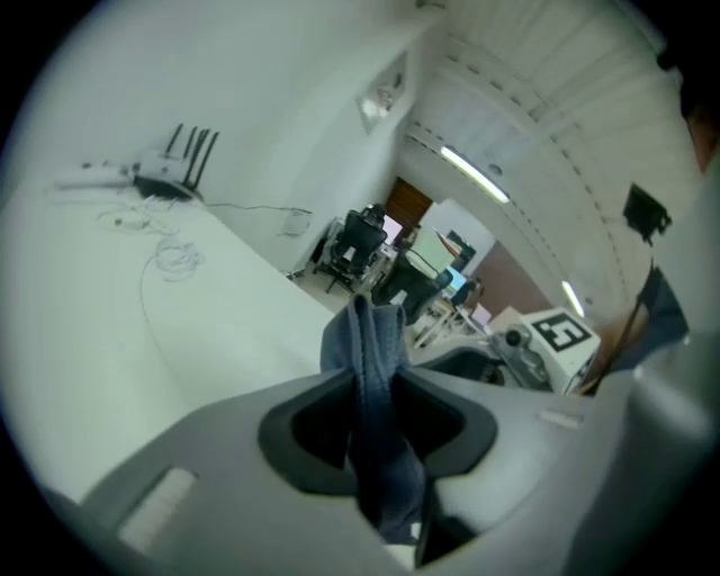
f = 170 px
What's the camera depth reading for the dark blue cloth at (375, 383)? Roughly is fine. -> 9cm
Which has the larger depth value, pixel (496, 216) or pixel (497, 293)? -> pixel (497, 293)
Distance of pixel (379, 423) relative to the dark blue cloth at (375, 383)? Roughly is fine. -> 3cm
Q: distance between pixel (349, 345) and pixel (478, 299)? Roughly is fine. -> 472cm
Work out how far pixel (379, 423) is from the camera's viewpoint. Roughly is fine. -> 9cm
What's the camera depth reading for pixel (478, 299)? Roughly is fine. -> 384cm
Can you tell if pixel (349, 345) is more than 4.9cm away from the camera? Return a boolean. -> true
